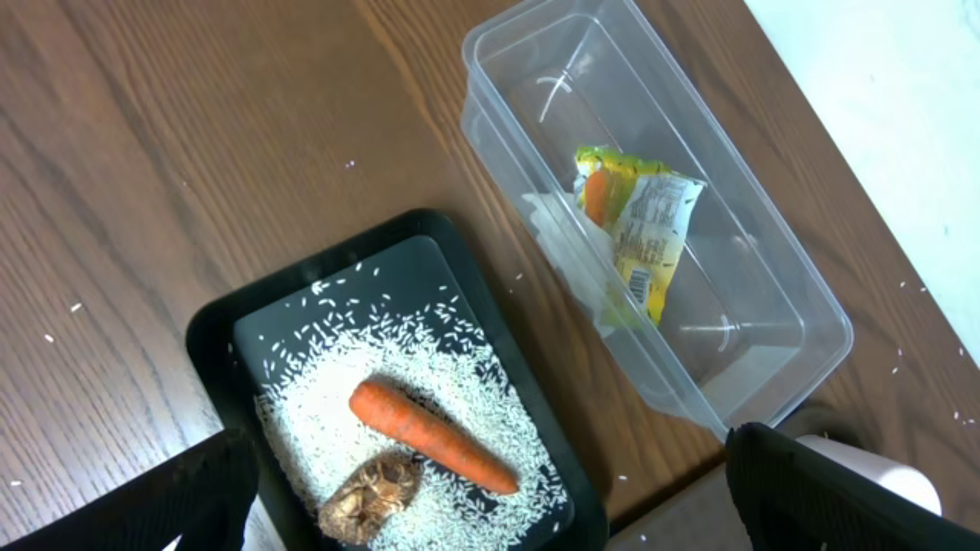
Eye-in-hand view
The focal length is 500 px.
the carrot @ [383, 407] forward offset from the gripper tips along the gripper's pointing direction: 18.8 centimeters.
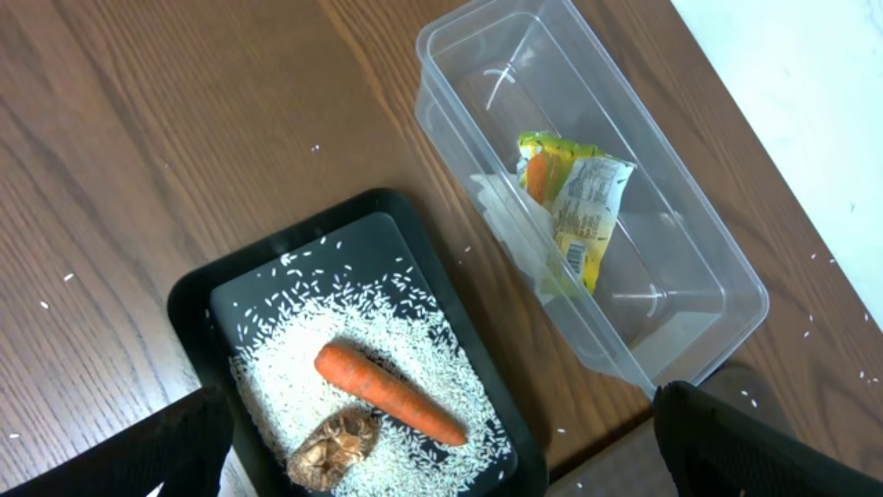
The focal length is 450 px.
the carrot @ [345, 366] forward offset from the gripper tips along the gripper's pointing direction: 18.9 centimeters.
